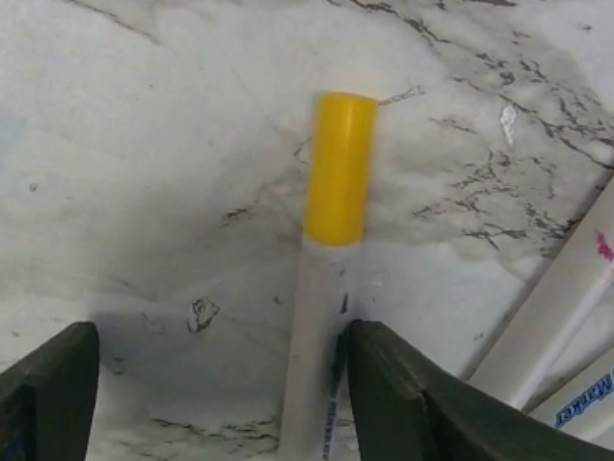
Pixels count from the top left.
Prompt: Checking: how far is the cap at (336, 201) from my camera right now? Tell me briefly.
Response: The cap at (336, 201) appears at a camera distance of 136 millimeters.

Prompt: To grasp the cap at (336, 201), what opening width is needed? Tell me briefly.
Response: The cap at (336, 201) has a width of 12 millimeters.

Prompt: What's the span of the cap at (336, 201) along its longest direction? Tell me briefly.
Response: Tip to tip, the cap at (336, 201) measures about 31 millimeters.

